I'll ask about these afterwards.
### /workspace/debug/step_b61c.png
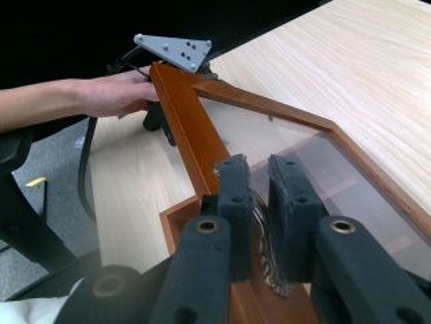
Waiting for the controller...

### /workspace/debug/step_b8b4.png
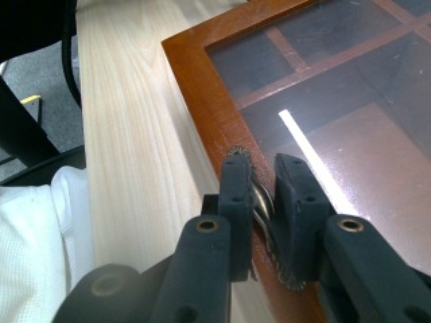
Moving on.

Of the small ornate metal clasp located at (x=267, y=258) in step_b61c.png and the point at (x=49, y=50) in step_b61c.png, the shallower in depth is the small ornate metal clasp located at (x=267, y=258) in step_b61c.png.
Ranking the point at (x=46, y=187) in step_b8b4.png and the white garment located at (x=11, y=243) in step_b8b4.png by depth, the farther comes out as the point at (x=46, y=187) in step_b8b4.png.
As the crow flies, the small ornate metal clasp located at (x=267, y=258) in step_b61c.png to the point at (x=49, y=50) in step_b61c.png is 0.714 m.
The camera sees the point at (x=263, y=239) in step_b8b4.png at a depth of 0.101 m.
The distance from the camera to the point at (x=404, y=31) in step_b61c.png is 0.435 m.
